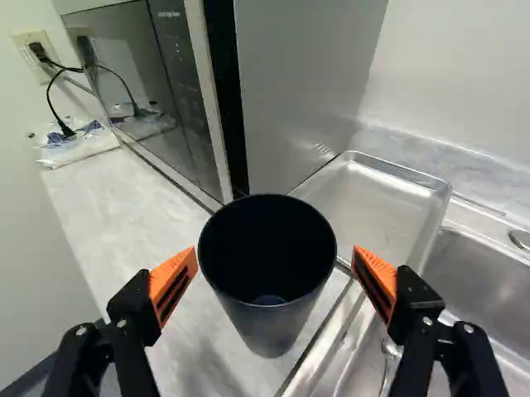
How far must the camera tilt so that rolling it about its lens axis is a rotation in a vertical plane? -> 43 degrees
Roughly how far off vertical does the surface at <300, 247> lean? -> 9 degrees
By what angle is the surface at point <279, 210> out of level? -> 75 degrees
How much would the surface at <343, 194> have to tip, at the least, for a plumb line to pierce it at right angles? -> 5 degrees
